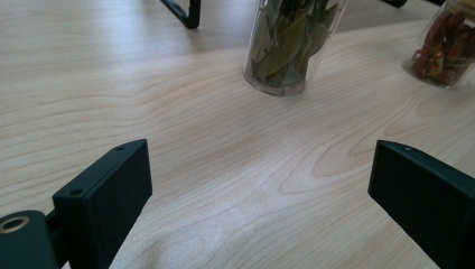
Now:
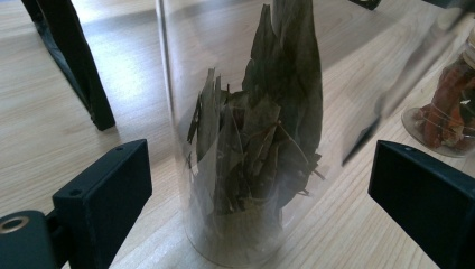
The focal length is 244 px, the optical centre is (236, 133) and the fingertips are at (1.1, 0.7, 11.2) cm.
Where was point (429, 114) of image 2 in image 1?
[421, 52]
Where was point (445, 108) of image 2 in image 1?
[432, 45]
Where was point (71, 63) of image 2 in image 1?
out of view
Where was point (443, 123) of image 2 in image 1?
[429, 57]
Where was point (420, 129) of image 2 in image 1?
[413, 67]
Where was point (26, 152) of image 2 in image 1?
[143, 29]
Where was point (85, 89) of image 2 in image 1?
out of view
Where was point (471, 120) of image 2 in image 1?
[448, 51]
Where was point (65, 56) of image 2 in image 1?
out of view
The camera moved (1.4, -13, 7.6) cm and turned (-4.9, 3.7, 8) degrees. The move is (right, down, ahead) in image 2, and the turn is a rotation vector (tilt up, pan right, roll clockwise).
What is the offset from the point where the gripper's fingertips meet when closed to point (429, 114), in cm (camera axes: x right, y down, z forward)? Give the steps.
In image 1: (421, 52)
Lens distortion: small
Corrected for the turn = (421, 52) rotated by (4.9, -3.7, -8) degrees = (389, 8)
Disparity in y = 8 - 114 = -106 px
Pixels from centre = 8 - 133 = -125 px
Depth = (focal length * move down - pixels from centre * move ahead) / disparity = (244 * (-13) - (-125) * 7.6) / (-106) = (-3172 - (-950)) / (-106) = -2222 / (-106) = 21.0 cm
Right of the camera: about 16.9 cm
Down from the camera: about -1.7 cm
From the fingertips = (right, down, depth) - fingertips = (16.9, -1.7, 21.0) - (1.1, 0.7, 11.2) = (15.8, -2.4, 9.8) cm
Between the fingers? no
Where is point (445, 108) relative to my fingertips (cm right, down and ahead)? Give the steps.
In image 1: (432, 45)
Lens distortion: small
Corrected for the turn = (432, 45) rotated by (4.9, -3.7, -8) degrees = (399, 0)
Disparity in y = 0 - 108 = -108 px
Pixels from centre = 0 - 133 = -133 px
Depth = (focal length * move down - pixels from centre * move ahead) / disparity = (244 * (-13) - (-133) * 7.6) / (-108) = (-3172 - (-1010.8)) / (-108) = -2161.2 / (-108) = 20.0 cm
Right of the camera: about 17.4 cm
Down from the camera: about -2.1 cm
From the fingertips = (right, down, depth) - fingertips = (17.4, -2.1, 20.0) - (1.1, 0.7, 11.2) = (16.3, -2.8, 8.8) cm
Between the fingers? no
